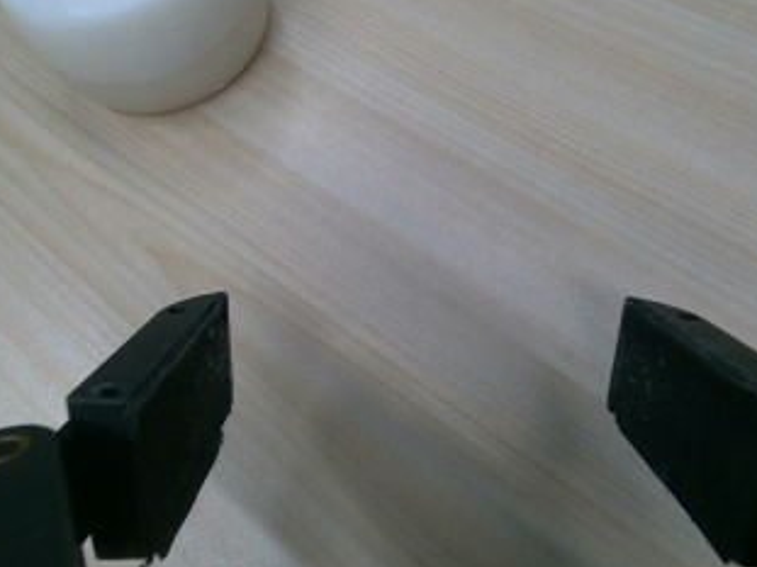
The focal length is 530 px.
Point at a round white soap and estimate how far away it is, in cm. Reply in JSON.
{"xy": [144, 49], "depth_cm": 12.6}
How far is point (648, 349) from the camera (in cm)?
8.3
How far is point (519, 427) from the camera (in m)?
0.118
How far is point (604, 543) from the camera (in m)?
0.109
